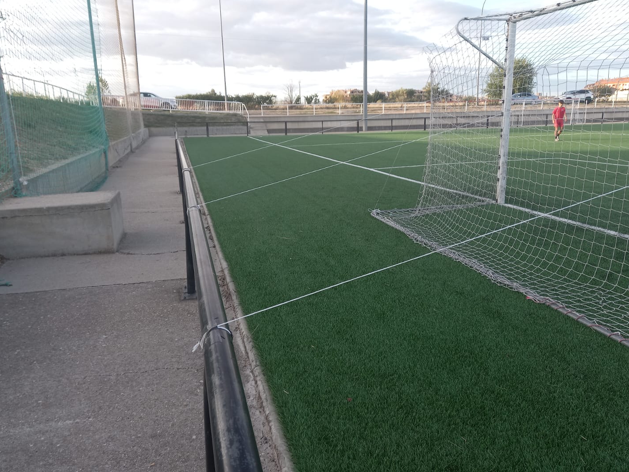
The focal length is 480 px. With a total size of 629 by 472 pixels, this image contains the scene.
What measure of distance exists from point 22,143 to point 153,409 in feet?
19.6

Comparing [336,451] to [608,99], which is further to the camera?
[608,99]

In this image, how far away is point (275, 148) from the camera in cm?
1895

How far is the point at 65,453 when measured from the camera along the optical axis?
2.30 meters

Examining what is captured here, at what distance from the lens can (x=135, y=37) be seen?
25.9 meters

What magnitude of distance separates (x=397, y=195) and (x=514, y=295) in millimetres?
4783

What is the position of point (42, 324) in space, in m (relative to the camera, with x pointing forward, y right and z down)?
(3.68, -2.07, 0.67)

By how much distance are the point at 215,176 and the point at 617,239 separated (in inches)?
335

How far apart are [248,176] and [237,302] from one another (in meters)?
7.67

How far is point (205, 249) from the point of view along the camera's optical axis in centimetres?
161

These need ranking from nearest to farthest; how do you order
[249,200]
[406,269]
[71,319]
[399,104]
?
[71,319]
[406,269]
[249,200]
[399,104]

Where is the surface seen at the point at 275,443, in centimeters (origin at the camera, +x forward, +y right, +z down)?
(223, -18, 97)

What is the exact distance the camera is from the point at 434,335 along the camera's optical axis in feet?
10.6

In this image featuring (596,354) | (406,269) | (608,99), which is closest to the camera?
(596,354)

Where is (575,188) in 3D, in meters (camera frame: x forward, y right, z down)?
(9.02, 5.00, -0.90)

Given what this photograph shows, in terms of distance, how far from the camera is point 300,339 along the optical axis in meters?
3.17

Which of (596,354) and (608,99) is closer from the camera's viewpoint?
(596,354)

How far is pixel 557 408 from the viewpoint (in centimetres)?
244

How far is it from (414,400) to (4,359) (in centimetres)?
264

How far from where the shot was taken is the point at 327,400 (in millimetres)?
2530

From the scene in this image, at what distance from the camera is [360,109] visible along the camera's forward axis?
132 feet

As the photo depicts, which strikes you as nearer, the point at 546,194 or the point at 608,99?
the point at 608,99

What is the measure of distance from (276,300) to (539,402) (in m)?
2.06
